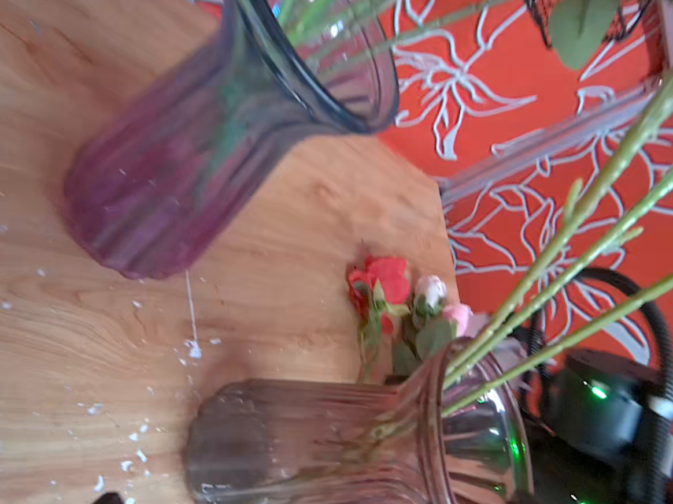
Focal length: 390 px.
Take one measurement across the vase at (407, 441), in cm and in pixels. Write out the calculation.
Physical size ≈ 21.6 cm
Opposite edges: (201, 405), (529, 463)
Apparent size = √((529 - 201)² + (463 - 405)²) = 333 px
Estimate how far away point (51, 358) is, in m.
0.25
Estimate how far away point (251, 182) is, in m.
0.23
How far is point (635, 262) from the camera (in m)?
0.62
